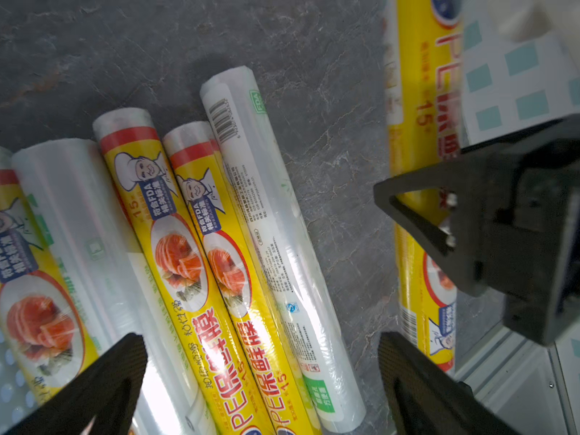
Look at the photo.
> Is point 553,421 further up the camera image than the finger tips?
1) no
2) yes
1)
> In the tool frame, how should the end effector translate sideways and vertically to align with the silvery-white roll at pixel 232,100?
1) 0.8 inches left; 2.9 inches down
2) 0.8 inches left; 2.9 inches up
2)
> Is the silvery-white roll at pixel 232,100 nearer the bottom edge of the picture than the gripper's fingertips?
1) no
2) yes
1)
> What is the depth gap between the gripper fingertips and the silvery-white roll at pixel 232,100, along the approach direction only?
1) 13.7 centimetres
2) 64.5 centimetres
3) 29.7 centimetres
1)
